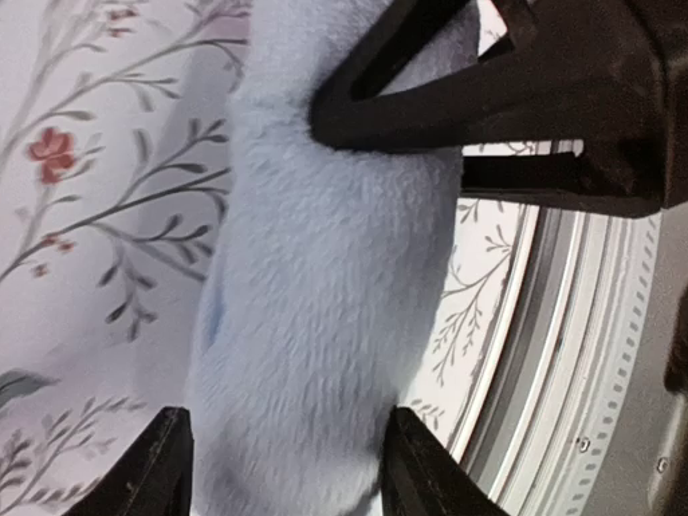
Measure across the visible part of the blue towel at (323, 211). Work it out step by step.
True size ≈ 5.2 cm
Edge pixels: (230, 198), (452, 231)
Apparent size = √((452 - 230)² + (231 - 198)²) = 224 px
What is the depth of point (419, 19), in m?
0.096
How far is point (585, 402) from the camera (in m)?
0.215
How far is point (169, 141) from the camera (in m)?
0.136
